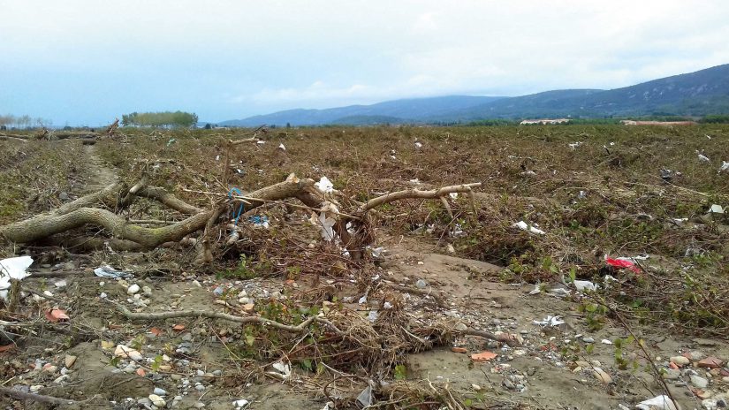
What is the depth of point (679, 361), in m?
2.439
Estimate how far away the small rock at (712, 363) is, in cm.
238.9
